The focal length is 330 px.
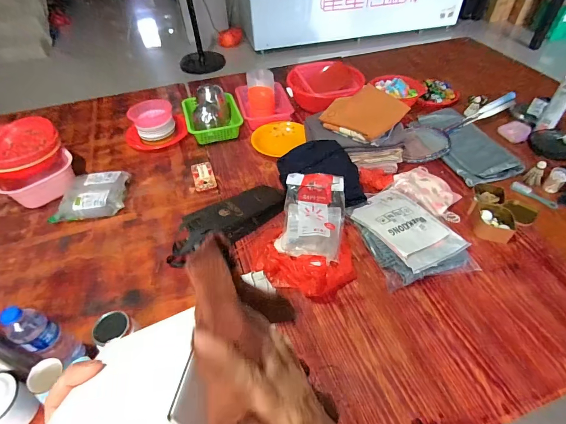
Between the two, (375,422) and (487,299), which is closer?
(375,422)

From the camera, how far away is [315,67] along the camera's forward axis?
58.01 inches

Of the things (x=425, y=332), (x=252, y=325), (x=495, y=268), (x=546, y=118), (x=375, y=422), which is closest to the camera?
(x=252, y=325)

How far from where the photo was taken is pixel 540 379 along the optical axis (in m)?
0.722

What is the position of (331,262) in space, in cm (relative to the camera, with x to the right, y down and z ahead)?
(13.4, 13.9, 90.5)

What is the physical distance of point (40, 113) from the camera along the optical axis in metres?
1.628

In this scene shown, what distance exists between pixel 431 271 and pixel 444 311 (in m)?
0.106

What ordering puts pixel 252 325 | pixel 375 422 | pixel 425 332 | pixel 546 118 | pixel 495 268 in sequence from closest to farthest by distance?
pixel 252 325 → pixel 375 422 → pixel 425 332 → pixel 495 268 → pixel 546 118

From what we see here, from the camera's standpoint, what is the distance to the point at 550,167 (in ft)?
3.522

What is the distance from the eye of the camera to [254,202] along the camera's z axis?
1.028 meters

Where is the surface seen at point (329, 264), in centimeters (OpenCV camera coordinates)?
(13.1, 14.5, 90.3)

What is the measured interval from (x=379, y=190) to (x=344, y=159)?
175mm

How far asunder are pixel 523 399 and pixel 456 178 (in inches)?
27.66

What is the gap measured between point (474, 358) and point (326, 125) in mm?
820

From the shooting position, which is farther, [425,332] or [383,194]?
[383,194]

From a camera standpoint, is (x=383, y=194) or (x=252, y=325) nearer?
(x=252, y=325)

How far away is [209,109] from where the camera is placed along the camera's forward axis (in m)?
1.297

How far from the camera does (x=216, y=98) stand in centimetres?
139.1

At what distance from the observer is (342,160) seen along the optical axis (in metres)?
1.062

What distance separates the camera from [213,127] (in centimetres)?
131.8

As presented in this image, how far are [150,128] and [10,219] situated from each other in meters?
0.582

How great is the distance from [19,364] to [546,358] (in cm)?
116.6

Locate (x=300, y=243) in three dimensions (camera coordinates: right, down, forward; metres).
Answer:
(0.052, 0.091, 0.956)
